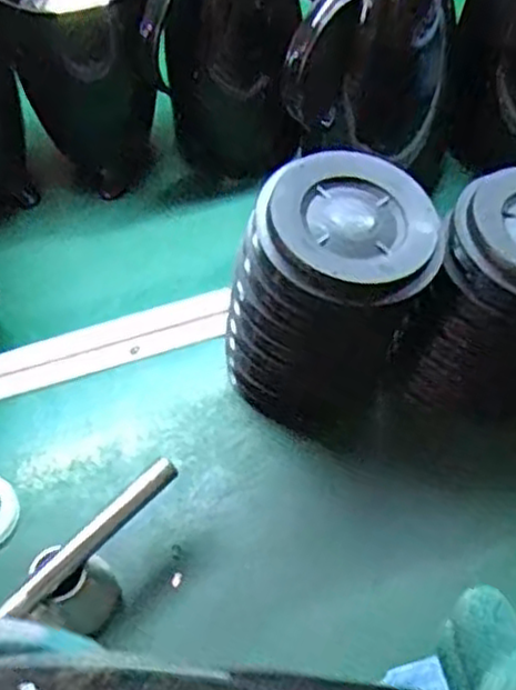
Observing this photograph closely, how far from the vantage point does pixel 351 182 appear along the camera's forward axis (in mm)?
539

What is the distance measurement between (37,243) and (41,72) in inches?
5.94

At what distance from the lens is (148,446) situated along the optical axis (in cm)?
60.4

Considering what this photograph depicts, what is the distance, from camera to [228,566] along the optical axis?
551 millimetres

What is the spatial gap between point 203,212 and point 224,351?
17.7cm

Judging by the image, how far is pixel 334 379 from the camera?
1.944ft

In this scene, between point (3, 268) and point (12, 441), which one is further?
point (3, 268)

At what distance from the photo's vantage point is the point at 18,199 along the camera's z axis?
75.3 cm

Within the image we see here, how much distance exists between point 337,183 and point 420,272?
0.084 metres

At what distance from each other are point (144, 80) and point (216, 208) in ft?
0.429

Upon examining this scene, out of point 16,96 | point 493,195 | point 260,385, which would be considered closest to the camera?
point 493,195

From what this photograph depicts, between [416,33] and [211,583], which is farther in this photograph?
[416,33]

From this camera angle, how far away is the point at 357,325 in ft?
1.876

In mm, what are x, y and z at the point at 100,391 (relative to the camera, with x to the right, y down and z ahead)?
(-127, 38, 631)

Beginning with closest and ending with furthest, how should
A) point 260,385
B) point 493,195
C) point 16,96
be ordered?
point 493,195, point 260,385, point 16,96

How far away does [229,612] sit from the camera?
529mm

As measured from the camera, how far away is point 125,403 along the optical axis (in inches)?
24.58

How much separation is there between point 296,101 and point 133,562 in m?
0.386

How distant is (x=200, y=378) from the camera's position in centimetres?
63.7

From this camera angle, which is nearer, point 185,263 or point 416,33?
point 416,33

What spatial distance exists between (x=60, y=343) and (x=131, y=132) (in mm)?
226

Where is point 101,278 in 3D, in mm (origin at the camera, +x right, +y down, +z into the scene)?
(-149, -63, 754)

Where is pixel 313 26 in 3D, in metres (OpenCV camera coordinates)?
(0.041, -0.236, 0.608)
